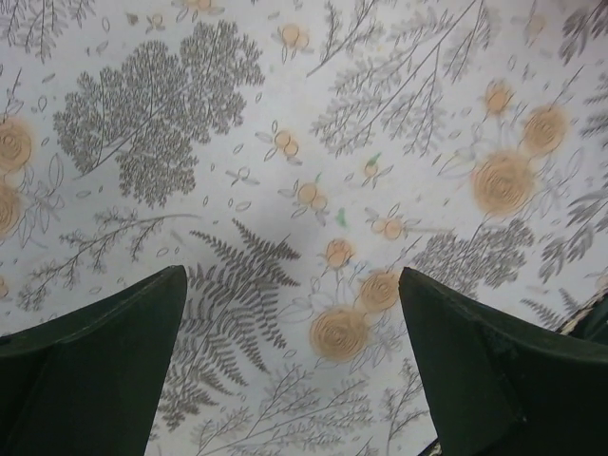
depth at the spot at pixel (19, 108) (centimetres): 21.8
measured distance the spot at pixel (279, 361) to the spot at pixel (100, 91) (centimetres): 20.5
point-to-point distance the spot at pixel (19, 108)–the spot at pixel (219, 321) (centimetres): 17.7
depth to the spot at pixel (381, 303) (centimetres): 25.2
